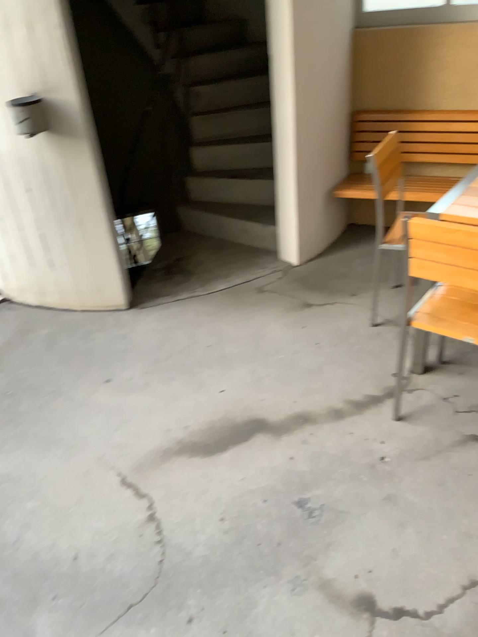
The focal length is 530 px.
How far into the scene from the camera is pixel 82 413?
7.47ft

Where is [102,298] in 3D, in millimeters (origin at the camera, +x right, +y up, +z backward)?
(-765, 73, -2990)

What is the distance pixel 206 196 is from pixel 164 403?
2111 millimetres

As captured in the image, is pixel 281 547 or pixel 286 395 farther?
pixel 286 395

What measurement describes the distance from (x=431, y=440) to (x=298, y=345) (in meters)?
0.82

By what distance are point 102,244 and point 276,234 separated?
3.60 ft

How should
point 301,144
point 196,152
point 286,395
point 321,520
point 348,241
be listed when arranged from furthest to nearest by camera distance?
point 196,152, point 348,241, point 301,144, point 286,395, point 321,520

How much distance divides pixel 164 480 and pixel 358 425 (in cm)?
78

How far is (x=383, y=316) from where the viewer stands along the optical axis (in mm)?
2766

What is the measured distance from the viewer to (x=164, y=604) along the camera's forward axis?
1.51 m

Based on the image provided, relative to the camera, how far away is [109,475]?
1954 mm

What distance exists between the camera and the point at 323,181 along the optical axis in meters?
3.39

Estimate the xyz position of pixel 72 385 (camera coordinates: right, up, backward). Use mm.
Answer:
(-766, -343, -2455)

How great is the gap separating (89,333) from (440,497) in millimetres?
1890

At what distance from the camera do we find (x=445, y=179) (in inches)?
128

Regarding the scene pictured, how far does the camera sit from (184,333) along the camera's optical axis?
9.11 ft

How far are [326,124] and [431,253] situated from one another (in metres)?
1.89

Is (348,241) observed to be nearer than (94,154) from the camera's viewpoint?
No

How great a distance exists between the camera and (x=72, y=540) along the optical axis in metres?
1.73

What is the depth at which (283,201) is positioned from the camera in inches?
126

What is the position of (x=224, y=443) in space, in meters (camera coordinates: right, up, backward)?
(-0.05, -0.51, -2.07)

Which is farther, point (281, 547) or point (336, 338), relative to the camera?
point (336, 338)

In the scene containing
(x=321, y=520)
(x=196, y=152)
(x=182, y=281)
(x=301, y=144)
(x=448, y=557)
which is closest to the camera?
(x=448, y=557)
